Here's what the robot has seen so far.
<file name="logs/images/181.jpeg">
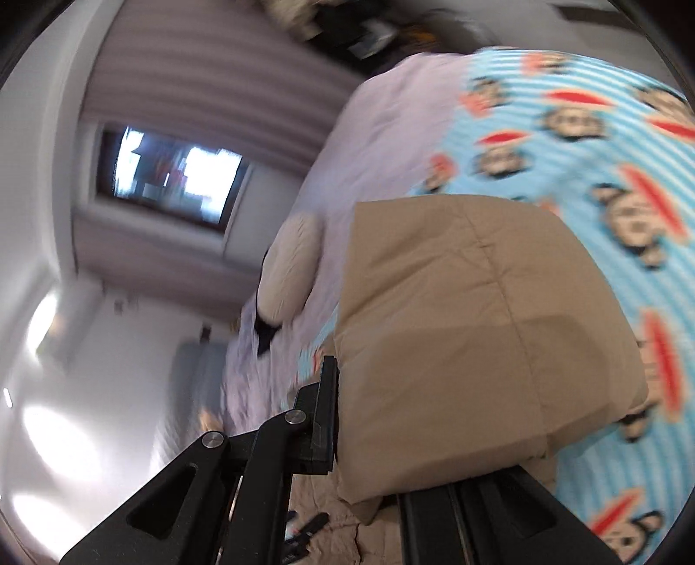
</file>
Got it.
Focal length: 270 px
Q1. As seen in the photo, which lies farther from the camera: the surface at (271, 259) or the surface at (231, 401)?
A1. surface at (231, 401)

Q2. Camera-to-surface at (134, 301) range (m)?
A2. 1.90

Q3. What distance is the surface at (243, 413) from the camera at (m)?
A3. 1.20

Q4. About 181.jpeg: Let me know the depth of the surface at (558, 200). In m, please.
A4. 0.16

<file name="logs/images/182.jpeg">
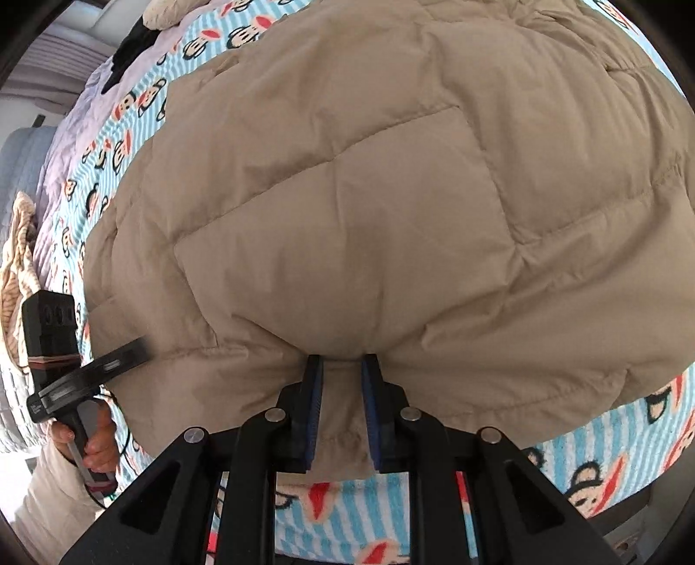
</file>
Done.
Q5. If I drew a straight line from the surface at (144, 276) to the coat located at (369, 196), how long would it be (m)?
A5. 0.13

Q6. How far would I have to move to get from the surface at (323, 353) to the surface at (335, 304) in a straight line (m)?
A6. 0.03

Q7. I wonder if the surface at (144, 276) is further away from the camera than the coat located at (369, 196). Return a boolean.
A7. True

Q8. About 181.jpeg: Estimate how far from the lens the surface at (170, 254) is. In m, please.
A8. 1.78

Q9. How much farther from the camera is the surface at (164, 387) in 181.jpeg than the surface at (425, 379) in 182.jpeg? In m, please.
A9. 1.50

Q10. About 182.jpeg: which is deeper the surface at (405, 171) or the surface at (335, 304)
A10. surface at (335, 304)

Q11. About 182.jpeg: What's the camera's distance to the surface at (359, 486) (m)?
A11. 0.14

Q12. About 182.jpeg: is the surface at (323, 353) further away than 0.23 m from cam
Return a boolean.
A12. False

